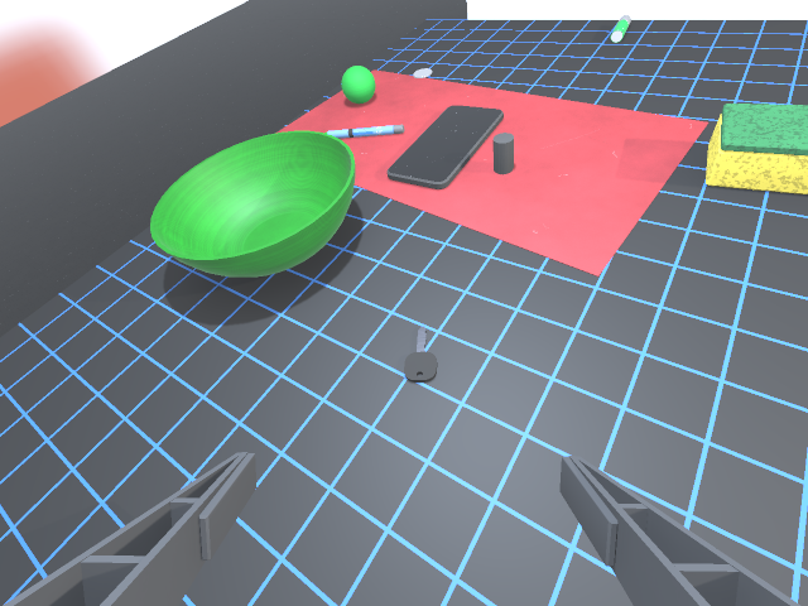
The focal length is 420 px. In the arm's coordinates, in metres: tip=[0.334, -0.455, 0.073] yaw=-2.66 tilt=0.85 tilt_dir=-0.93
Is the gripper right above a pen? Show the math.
Pen: at (368, 131)
Spot straight below the gripper: (446, 546)
Gap right in the image: about -0.065 m
Gap up in the image: about 0.414 m
Image right, in the arm's axes = (cos(yaw), sin(yaw)) = (cos(-2.66), sin(-2.66)) = (-0.886, -0.463)
Image up, in the arm's axes = (-sin(yaw), cos(yaw)) = (0.463, -0.886)
Move = gap right * image right + gap up * image up = -0.065 * (-0.886, -0.463) + 0.414 * (0.463, -0.886) = (0.249, -0.337) m
Goal = tip + move = (0.334, -0.455) + (0.249, -0.337) = (0.583, -0.792) m
Length of the move = sqrt(0.249^2 + (-0.337)^2) = 0.419 m
Lined up (within 0.02 m)? 0.419 >= 0.02, so no
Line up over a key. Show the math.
Key: at (421, 361)
Spot straight below the gripper: (446, 546)
Gap right in the image: about -0.011 m
Gap up in the image: about 0.105 m
Image right, in the arm's axes = (cos(yaw), sin(yaw)) = (cos(-2.66), sin(-2.66)) = (-0.886, -0.463)
Image up, in the arm's axes = (-sin(yaw), cos(yaw)) = (0.463, -0.886)
Move = gap right * image right + gap up * image up = -0.011 * (-0.886, -0.463) + 0.105 * (0.463, -0.886) = (0.058, -0.088) m
Goal = tip + move = (0.334, -0.455) + (0.058, -0.088) = (0.392, -0.543) m
Length of the move = sqrt(0.058^2 + (-0.088)^2) = 0.105 m
Already lined up (within 0.02 m)? 0.105 >= 0.02, so no
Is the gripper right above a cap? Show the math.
Cap: at (503, 153)
Spot straight below the gripper: (446, 546)
Gap right in the image: about 0.069 m
Gap up in the image: about 0.301 m
Image right, in the arm's axes = (cos(yaw), sin(yaw)) = (cos(-2.66), sin(-2.66)) = (-0.886, -0.463)
Image up, in the arm's axes = (-sin(yaw), cos(yaw)) = (0.463, -0.886)
Move = gap right * image right + gap up * image up = 0.069 * (-0.886, -0.463) + 0.301 * (0.463, -0.886) = (0.078, -0.299) m
Goal = tip + move = (0.334, -0.455) + (0.078, -0.299) = (0.412, -0.754) m
Length of the move = sqrt(0.078^2 + (-0.299)^2) = 0.309 m
Lined up (within 0.02 m)? 0.309 >= 0.02, so no
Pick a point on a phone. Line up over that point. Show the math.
Phone: at (446, 147)
Spot straight below the gripper: (446, 546)
Gap right in the image: about 0.021 m
Gap up in the image: about 0.351 m
Image right, in the arm's axes = (cos(yaw), sin(yaw)) = (cos(-2.66), sin(-2.66)) = (-0.886, -0.463)
Image up, in the arm's axes = (-sin(yaw), cos(yaw)) = (0.463, -0.886)
Move = gap right * image right + gap up * image up = 0.021 * (-0.886, -0.463) + 0.351 * (0.463, -0.886) = (0.144, -0.321) m
Goal = tip + move = (0.334, -0.455) + (0.144, -0.321) = (0.478, -0.776) m
Length of the move = sqrt(0.144^2 + (-0.321)^2) = 0.352 m
Already lined up (within 0.02 m)? 0.352 >= 0.02, so no
